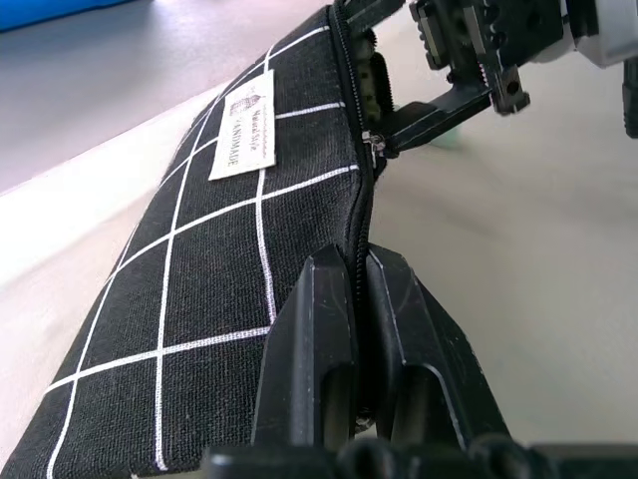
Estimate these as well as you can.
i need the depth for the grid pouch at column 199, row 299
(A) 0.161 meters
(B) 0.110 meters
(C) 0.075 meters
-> B
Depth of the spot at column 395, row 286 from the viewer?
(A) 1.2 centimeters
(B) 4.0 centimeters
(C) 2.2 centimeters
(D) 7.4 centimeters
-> D
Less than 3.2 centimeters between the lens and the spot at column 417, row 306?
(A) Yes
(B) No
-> B
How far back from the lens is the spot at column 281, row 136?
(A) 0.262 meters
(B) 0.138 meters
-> B
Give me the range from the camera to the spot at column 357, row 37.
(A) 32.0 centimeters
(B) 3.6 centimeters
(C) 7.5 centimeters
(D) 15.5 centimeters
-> D
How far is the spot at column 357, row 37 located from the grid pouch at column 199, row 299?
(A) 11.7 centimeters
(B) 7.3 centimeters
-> A
